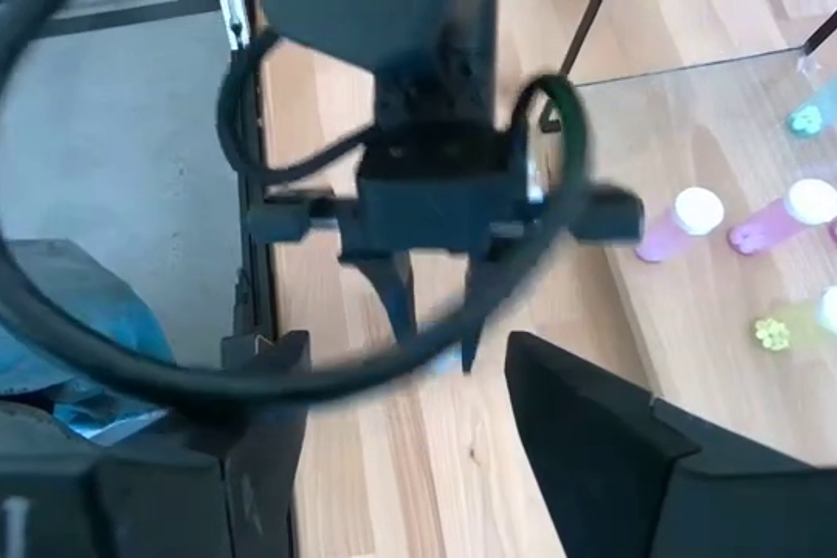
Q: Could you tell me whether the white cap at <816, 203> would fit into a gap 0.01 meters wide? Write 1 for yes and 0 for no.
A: 0
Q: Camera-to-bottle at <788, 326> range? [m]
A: Close to 0.327 meters.
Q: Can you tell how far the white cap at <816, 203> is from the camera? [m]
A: Maybe 0.288 meters.
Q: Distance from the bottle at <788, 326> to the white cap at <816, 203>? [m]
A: The distance is about 0.085 meters.
